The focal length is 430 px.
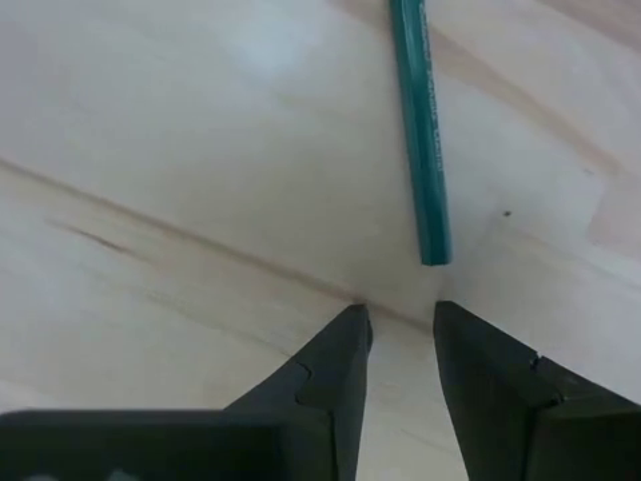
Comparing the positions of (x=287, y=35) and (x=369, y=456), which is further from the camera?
(x=369, y=456)

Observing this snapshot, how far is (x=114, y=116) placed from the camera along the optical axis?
0.308ft

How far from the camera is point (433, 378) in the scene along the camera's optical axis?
4.23 inches

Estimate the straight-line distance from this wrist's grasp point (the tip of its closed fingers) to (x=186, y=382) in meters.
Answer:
0.06

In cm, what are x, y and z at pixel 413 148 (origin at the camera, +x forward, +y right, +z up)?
(9.3, 2.0, 2.0)

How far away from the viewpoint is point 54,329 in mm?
106

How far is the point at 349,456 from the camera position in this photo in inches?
2.91

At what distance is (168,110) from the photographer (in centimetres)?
9.3

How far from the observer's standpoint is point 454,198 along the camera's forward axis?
9.6 cm

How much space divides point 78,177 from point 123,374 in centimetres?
4.7

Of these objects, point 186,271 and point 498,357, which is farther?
point 186,271

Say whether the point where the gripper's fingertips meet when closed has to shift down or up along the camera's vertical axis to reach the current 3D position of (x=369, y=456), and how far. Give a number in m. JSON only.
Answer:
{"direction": "down", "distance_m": 0.038}

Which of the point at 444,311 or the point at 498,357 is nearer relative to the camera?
the point at 498,357

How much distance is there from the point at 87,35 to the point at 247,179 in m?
0.04

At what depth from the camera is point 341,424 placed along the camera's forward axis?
0.210ft

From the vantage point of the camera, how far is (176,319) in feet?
0.34

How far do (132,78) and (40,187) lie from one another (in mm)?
31

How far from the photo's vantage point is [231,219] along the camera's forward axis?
99 millimetres

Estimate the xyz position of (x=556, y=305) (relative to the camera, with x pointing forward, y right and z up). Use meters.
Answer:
(0.102, 0.058, -0.016)

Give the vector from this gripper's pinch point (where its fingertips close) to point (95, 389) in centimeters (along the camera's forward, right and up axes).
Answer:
(0.2, -7.5, -1.7)

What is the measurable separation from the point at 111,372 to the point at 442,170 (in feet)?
0.30

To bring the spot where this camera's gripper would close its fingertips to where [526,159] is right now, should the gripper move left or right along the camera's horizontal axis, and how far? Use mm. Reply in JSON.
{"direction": "right", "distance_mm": 26}

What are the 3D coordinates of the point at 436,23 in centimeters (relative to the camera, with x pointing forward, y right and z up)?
(8.8, 2.4, 4.5)

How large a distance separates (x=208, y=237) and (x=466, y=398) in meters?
0.06

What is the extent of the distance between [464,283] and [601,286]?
35 mm
